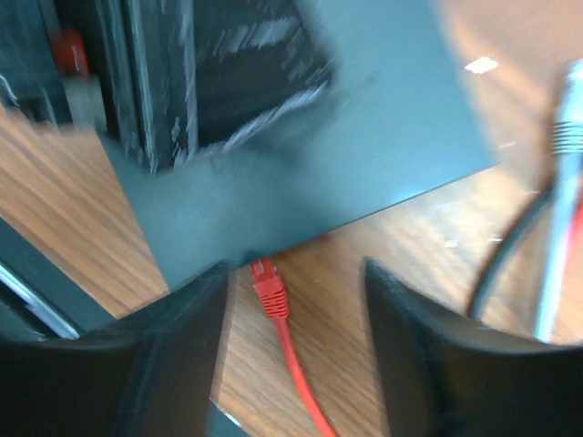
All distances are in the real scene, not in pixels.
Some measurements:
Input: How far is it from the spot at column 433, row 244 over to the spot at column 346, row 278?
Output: 48 mm.
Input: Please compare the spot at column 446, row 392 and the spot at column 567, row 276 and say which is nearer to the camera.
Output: The spot at column 446, row 392.
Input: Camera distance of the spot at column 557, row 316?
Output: 185 mm.
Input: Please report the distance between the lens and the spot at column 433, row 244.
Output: 185 mm.
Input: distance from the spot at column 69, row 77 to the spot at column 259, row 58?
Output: 47 mm.
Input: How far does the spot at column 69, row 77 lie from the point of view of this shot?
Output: 75 mm.
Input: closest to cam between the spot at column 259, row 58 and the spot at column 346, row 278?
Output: The spot at column 259, row 58.
